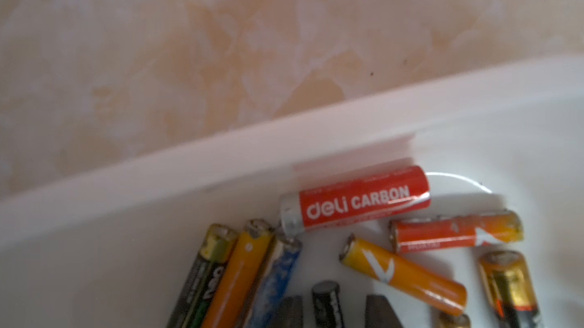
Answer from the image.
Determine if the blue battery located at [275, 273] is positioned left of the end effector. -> Yes
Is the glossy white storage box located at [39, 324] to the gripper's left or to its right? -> Left, judging by the image.
